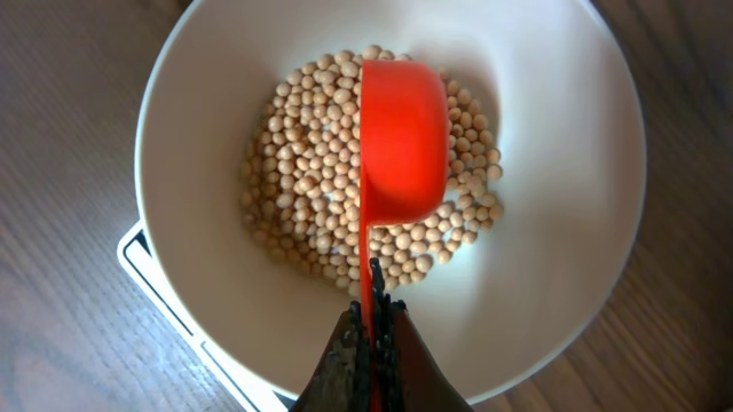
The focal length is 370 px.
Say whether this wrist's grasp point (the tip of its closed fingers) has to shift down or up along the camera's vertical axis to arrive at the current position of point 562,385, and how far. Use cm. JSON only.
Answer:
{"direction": "down", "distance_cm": 7.4}

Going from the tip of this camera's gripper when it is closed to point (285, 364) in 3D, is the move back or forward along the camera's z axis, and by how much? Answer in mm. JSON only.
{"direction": "forward", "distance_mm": 42}

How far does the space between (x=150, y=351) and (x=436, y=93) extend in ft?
0.777

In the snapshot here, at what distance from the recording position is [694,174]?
0.693 ft

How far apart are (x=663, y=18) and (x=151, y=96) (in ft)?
0.864

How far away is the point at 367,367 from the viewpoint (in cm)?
7.0

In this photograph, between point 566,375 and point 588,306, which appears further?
point 566,375

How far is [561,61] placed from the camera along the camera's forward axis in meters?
0.127

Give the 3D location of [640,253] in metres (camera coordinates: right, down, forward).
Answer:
(0.162, 0.029, 0.215)

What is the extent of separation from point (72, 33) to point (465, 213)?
25.8 centimetres

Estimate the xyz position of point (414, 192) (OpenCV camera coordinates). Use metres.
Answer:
(0.016, -0.003, 0.116)

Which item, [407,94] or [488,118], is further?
[488,118]

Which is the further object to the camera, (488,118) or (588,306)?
(488,118)

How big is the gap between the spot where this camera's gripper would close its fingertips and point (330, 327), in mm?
74

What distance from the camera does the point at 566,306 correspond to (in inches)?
4.96

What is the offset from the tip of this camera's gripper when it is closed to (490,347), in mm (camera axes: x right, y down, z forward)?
(47, 18, 41)

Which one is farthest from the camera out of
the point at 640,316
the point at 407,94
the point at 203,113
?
the point at 640,316

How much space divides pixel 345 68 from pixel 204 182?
3.11 inches

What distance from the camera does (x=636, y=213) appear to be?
0.114 m

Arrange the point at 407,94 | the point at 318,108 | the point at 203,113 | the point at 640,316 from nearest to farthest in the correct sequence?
1. the point at 407,94
2. the point at 203,113
3. the point at 318,108
4. the point at 640,316

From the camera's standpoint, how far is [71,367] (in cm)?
24.0

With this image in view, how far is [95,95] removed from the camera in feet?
0.749

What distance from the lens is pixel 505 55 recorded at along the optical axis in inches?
5.75

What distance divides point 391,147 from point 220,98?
77 mm

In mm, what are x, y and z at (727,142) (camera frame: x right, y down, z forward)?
(207, -35, 209)

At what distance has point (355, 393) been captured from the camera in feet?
0.206
